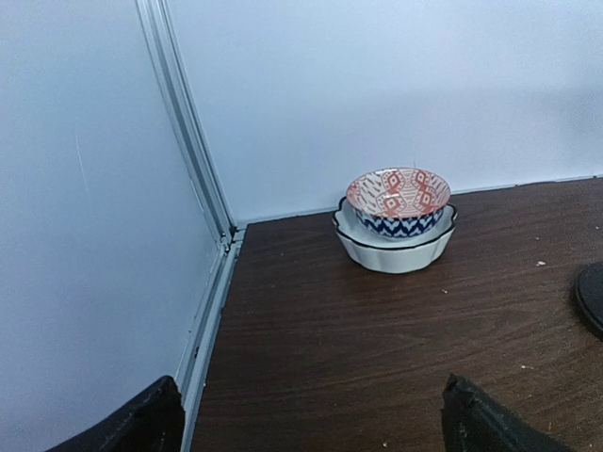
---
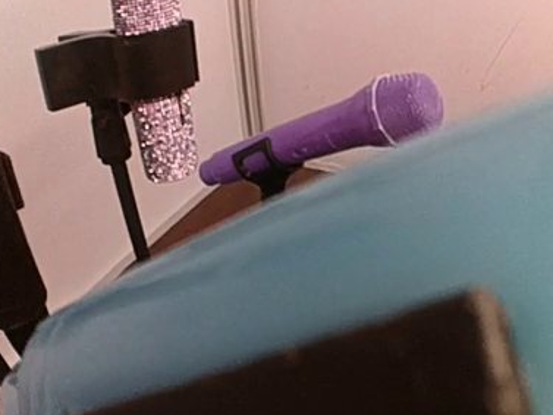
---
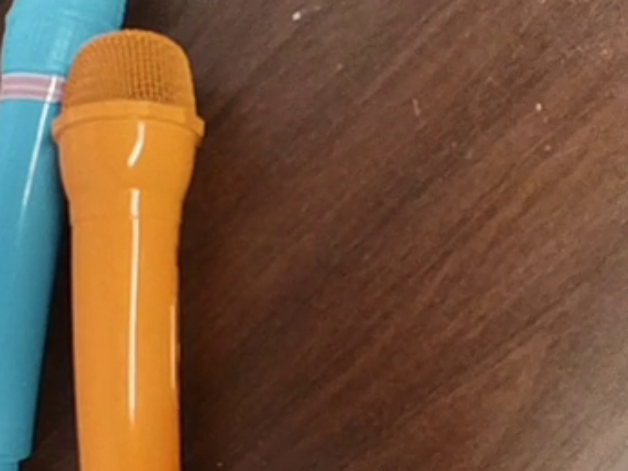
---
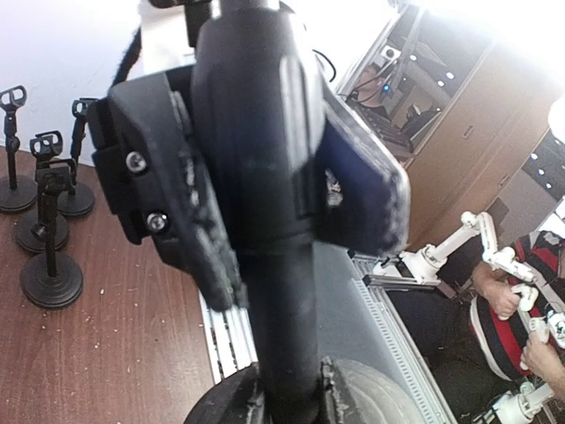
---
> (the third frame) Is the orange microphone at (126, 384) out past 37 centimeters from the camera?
no
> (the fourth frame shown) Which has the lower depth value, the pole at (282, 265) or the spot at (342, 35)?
the pole at (282, 265)
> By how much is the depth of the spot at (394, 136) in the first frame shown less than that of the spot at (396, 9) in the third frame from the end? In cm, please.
22.5 centimeters
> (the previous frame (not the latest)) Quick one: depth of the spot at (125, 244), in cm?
17.7 centimeters
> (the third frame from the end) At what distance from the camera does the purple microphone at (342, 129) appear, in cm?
32.5 centimeters
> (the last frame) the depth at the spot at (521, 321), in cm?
70.2 centimeters
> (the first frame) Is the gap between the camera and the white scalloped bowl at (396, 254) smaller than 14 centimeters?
no
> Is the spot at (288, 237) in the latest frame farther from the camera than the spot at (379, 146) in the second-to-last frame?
no
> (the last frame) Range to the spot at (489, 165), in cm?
220.9 centimeters
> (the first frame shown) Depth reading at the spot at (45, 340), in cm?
15.4 centimeters
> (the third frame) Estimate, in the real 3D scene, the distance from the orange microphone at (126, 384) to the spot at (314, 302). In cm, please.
6.4 centimeters
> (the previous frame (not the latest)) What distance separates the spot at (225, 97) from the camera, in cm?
21.7 centimeters
